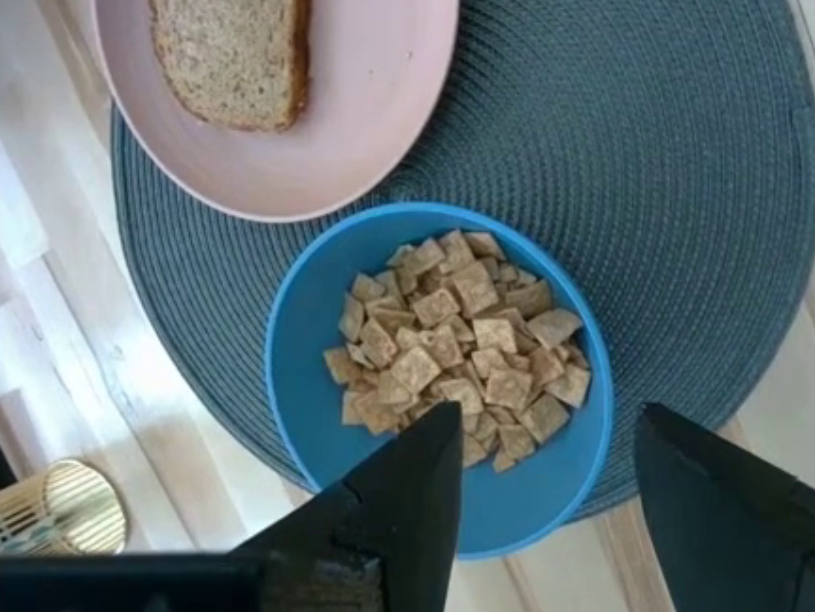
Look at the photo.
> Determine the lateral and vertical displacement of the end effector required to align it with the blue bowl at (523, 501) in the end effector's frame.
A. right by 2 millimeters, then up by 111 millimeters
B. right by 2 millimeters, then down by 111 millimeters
B
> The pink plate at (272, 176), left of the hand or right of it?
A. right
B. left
B
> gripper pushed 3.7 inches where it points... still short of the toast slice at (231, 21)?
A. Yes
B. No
A
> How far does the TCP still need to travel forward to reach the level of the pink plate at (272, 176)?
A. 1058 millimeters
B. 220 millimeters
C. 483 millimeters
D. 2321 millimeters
B
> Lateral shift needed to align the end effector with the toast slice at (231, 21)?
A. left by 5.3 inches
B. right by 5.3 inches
A
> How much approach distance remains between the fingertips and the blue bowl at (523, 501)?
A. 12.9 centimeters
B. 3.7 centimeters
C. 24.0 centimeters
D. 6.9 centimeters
A
